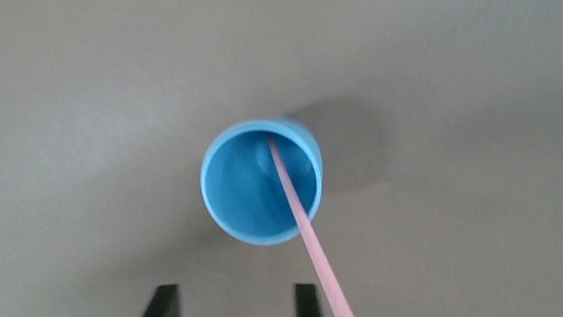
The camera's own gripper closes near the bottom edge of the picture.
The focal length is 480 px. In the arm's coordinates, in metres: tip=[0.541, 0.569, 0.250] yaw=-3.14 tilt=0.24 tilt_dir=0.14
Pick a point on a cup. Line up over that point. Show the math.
Cup: at (261, 183)
Going straight down, the gripper lands at: (299, 198)
Error right in the image ≈ -0.040 m
Error up in the image ≈ -0.009 m, after correcting for the viewing angle (in raw pixels, the point is above the landing spot)
Image right, in the arm's axes = (cos(yaw), sin(yaw)) = (cos(-3.14), sin(-3.14)) = (-1.000, -0.002)
Image up, in the arm's axes = (-sin(yaw), cos(yaw)) = (0.002, -1.000)
Move = error right × image right + error up × image up = -0.040 × (-1.000, -0.002) + (-0.009) × (0.002, -1.000) = (0.040, 0.009) m
New position = tip + move = (0.541, 0.569) + (0.040, 0.009) = (0.581, 0.578) m
Distance to move = √(0.040² + 0.009²) = 0.041 m
Lined up to begin with (within 0.02 m)? 0.041 ≥ 0.02, so no
